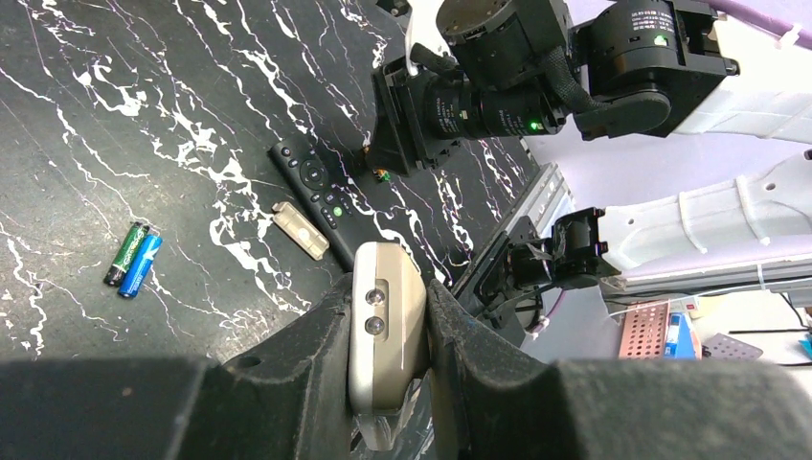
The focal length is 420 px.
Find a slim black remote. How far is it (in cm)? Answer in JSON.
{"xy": [348, 227], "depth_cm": 39.4}
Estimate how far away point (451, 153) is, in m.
0.397
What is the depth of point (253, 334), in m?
0.321
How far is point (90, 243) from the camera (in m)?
0.262
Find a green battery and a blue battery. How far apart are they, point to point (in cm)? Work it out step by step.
Green battery: pixel (139, 230), depth ≈ 27.4 cm
Blue battery: pixel (139, 268), depth ≈ 26.9 cm
Difference in the image plane ≈ 2.5 cm
Depth difference = 27.4 − 26.9 = 0.5 cm
Distance = √(difference in the image plane² + depth difference²) = √(2.5² + 0.5²) = 2.5 cm
